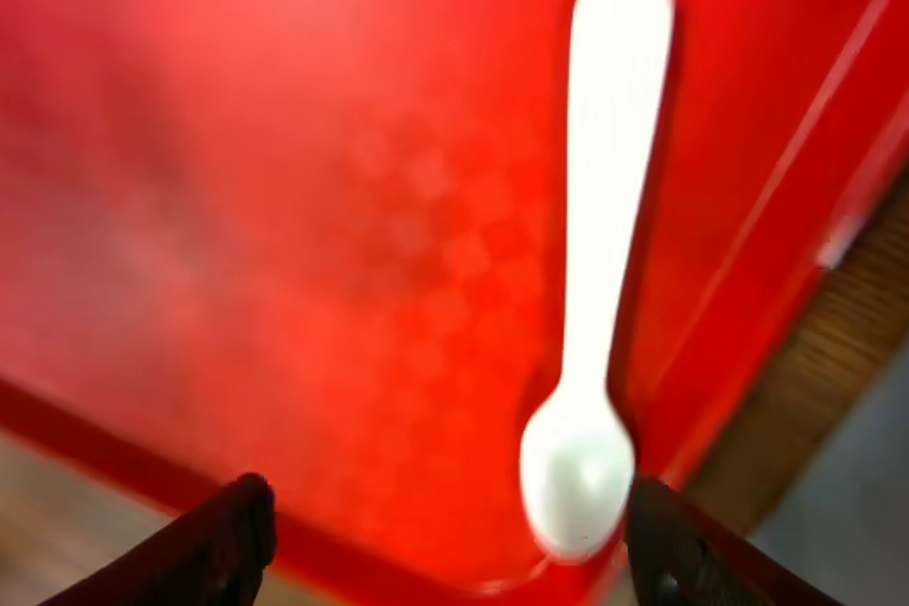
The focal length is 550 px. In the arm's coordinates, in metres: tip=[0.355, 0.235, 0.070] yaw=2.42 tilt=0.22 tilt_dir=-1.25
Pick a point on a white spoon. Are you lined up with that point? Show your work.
White spoon: at (578, 463)
Going straight down, the gripper lands at: (497, 340)
Error right in the image ~ 0.026 m
Error up in the image ~ -0.032 m
Image right, in the arm's axes = (cos(yaw), sin(yaw)) = (cos(2.42), sin(2.42)) = (-0.751, 0.661)
Image up, in the arm's axes = (-sin(yaw), cos(yaw)) = (-0.661, -0.751)
Move = error right * image right + error up * image up = 0.026 * (-0.751, 0.661) + (-0.032) * (-0.661, -0.751) = (0.002, 0.041) m
Goal = tip + move = (0.355, 0.235) + (0.002, 0.041) = (0.357, 0.276) m
Length of the move = sqrt(0.002**2 + 0.041**2) = 0.041 m
Lined up (within 0.02 m)? 0.041 >= 0.02, so no
